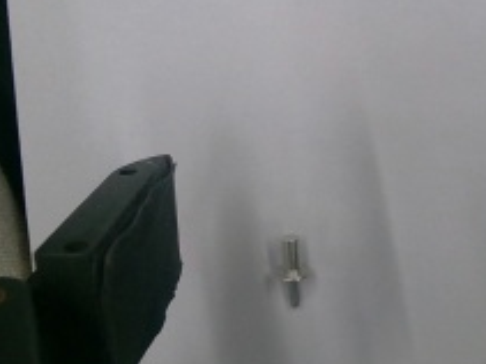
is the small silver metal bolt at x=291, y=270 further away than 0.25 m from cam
no

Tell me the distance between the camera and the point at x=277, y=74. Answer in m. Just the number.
0.139

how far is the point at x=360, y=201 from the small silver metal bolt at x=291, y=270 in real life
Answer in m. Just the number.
0.027

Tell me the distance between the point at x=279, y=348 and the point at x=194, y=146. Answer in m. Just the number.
0.059

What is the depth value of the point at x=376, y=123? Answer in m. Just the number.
0.137

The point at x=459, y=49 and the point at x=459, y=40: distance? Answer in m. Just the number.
0.003

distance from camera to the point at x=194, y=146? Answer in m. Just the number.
0.139

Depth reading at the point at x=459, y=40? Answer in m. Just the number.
0.137

